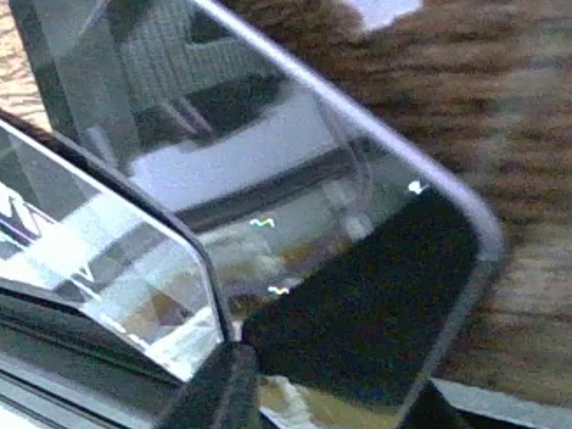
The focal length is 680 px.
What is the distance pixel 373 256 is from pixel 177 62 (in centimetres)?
2.6

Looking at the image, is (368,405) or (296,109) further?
(368,405)

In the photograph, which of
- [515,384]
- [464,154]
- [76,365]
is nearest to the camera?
[464,154]

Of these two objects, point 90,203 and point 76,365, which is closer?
point 90,203

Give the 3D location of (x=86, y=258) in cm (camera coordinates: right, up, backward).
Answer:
(-3.2, -0.7, -11.2)

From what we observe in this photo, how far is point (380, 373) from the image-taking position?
0.083 m

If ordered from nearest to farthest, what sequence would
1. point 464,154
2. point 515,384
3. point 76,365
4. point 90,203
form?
point 464,154 < point 515,384 < point 90,203 < point 76,365

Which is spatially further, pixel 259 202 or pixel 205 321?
pixel 205 321

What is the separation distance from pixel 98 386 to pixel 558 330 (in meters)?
0.148

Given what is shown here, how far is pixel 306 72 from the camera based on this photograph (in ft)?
0.172

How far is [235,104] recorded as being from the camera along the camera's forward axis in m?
0.060

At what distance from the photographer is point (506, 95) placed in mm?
45

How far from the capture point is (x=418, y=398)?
0.075 meters

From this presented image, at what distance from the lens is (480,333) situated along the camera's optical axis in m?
0.067

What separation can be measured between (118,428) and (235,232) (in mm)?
138

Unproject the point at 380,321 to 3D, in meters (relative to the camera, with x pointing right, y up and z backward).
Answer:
(0.010, -0.011, -0.073)

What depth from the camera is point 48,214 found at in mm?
108

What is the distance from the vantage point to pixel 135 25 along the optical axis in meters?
0.060

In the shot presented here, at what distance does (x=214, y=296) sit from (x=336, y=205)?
36mm

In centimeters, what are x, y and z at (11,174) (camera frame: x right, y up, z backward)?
(-4.2, 0.6, -10.5)

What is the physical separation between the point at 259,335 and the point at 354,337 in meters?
0.020

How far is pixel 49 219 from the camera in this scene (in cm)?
10.9

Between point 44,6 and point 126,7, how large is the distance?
0.042 feet
